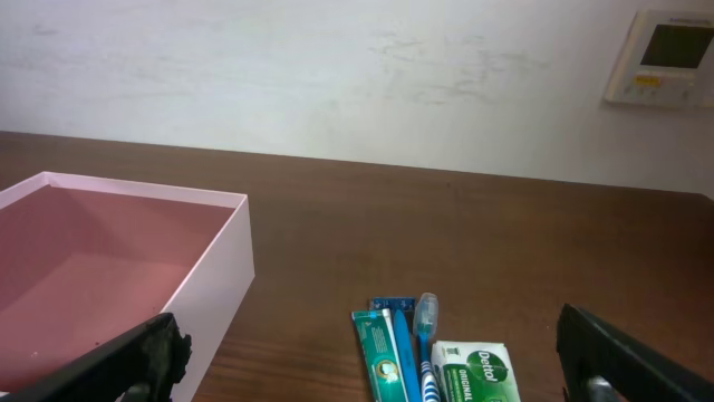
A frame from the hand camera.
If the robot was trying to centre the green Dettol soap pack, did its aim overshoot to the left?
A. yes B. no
A

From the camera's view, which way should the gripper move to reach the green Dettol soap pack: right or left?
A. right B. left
A

